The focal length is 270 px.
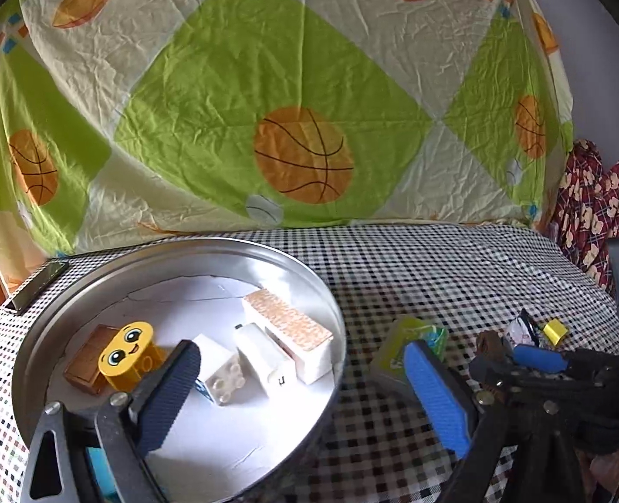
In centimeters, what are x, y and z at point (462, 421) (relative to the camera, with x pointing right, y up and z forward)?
(4.7, -5.0, 5.9)

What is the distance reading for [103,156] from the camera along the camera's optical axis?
1.089 feet

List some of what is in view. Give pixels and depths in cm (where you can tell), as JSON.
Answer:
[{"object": "green-lidded box", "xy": [418, 332], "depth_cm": 20.7}, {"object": "yellow smiling block", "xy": [128, 354], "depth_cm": 15.6}, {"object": "basketball-print sheet", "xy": [265, 101], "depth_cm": 34.2}, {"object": "dark phone-like slab", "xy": [38, 285]}, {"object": "tan-topped block", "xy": [287, 319], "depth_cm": 17.7}, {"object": "patterned red fabric", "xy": [591, 197]}]

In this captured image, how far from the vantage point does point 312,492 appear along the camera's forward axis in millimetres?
111

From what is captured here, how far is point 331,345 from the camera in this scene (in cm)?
16.2

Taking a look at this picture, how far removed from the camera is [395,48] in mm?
330

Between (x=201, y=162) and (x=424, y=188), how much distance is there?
1.280 ft

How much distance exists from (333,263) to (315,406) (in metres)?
0.22

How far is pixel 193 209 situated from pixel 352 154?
0.916 feet

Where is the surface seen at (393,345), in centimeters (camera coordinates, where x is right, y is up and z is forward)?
(6.7, -7.4, 19.5)

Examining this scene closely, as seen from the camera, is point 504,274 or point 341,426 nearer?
point 341,426

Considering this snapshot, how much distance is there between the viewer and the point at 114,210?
1.232 feet

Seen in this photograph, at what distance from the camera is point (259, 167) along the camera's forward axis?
1.277 feet

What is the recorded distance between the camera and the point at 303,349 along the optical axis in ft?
0.50

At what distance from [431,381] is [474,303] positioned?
0.25 m

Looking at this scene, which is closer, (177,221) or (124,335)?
(124,335)

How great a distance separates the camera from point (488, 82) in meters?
0.37
